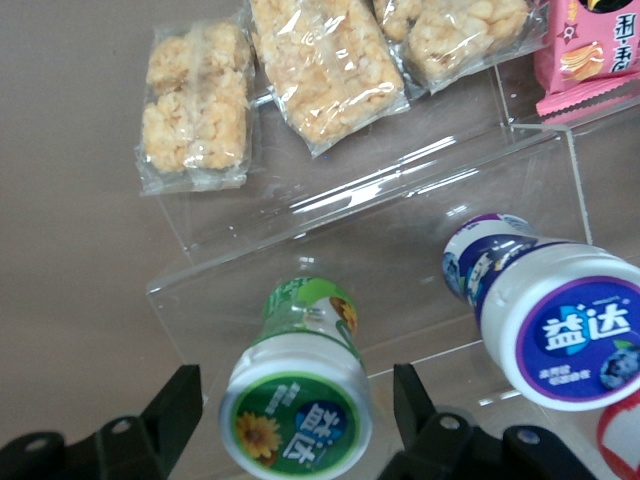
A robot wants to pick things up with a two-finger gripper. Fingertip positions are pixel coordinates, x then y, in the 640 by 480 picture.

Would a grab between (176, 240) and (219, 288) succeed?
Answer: Yes

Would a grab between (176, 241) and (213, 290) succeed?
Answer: Yes

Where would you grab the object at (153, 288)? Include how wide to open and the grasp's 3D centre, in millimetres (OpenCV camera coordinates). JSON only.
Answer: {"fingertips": [[178, 251], [206, 283]], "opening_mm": 31, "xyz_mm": [-100, 21, 292]}

